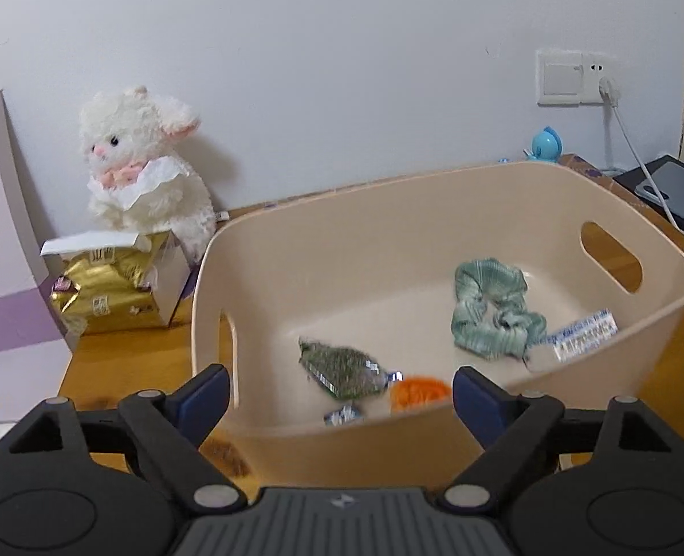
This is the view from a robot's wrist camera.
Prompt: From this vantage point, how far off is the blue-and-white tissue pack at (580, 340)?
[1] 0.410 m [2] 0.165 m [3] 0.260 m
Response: 3

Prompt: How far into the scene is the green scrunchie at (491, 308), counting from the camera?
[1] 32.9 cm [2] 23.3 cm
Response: 1

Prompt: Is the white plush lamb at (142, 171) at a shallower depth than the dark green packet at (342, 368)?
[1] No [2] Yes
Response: 1

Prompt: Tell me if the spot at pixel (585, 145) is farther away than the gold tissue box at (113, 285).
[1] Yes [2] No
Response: 1

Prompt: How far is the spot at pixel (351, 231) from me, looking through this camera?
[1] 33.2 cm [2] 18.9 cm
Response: 1

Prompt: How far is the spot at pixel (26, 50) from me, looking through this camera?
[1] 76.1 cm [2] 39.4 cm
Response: 2

